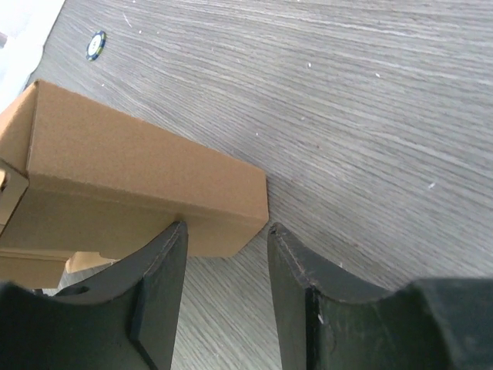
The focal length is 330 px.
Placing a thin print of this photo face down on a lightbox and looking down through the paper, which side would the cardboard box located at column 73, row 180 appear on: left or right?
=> right
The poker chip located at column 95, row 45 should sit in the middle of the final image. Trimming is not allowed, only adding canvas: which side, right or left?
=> left
